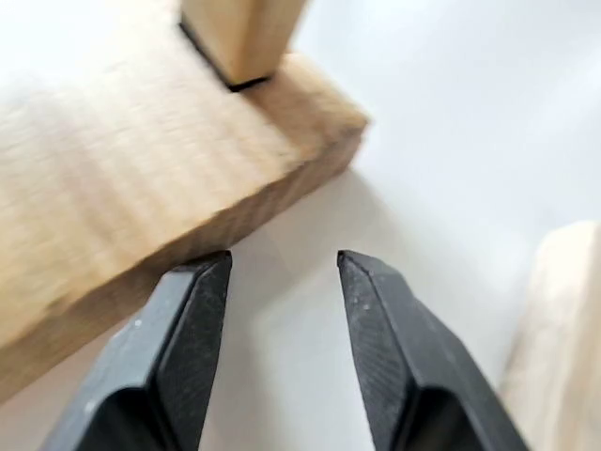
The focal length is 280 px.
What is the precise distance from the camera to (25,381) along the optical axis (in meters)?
0.077

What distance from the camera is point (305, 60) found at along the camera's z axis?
111 millimetres

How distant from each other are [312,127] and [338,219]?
38 mm

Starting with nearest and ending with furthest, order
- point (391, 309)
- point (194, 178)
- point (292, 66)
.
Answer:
point (391, 309), point (194, 178), point (292, 66)

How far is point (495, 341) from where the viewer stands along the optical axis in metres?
0.107

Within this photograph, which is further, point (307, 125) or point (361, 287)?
point (307, 125)

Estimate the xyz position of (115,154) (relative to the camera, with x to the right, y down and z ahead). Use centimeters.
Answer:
(-5.1, -2.5, 8.2)

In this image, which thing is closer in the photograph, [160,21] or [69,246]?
[69,246]

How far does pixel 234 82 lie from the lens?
9.7cm

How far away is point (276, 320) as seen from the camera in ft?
0.318

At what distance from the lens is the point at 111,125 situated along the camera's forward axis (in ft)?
0.281

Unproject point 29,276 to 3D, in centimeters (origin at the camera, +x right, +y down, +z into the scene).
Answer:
(-6.3, 0.8, 6.7)

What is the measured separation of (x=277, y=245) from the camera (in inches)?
4.27

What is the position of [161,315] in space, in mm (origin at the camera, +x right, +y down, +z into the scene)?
(-29, 16, 63)

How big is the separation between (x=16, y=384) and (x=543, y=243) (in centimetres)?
19.3

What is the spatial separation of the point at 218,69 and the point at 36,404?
4.56 inches

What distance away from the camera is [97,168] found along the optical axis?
0.263 ft

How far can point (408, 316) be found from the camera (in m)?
0.062

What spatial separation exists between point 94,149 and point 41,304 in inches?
1.74

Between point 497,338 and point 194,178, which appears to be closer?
point 194,178

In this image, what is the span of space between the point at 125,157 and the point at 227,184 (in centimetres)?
3.0

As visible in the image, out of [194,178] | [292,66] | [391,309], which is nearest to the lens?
[391,309]

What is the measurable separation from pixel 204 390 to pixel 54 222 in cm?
5.7
